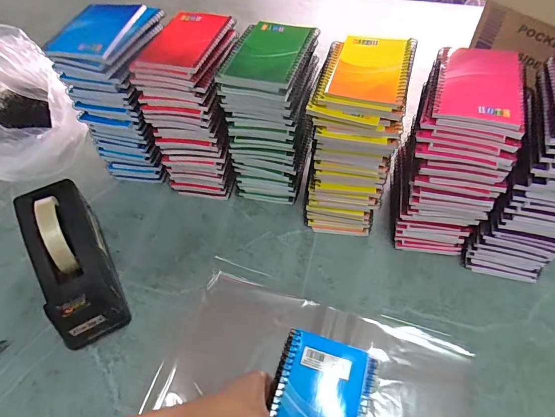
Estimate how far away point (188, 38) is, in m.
0.504
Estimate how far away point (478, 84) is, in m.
0.411
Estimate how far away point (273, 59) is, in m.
0.470
